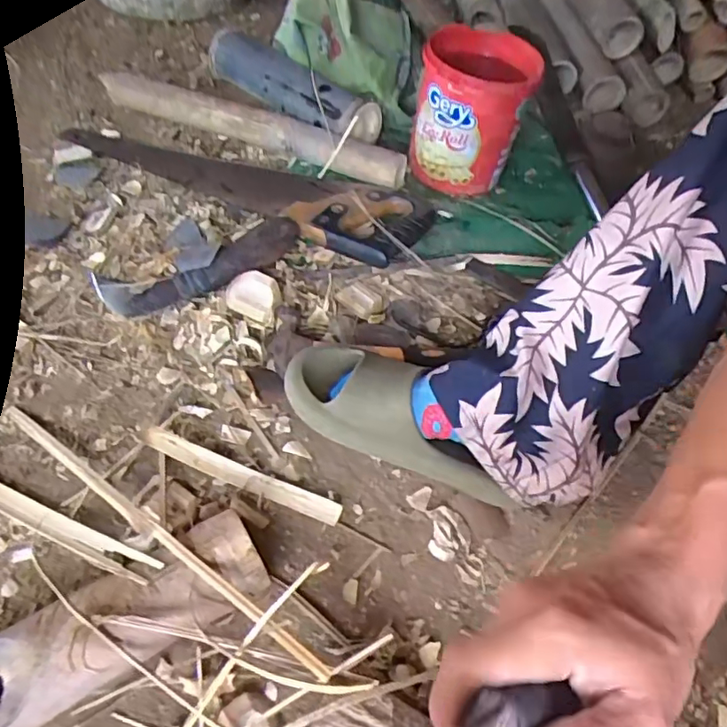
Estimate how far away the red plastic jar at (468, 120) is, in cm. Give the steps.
Edges: (463, 24), (463, 195)
Physical size: about 22.1 cm
Size in the image = 195 - 24 = 171 px
Focal length: about 580 px
Depth = focal length * physical size / size in the image = 580 * 22.1 / 171 = 75.0 cm
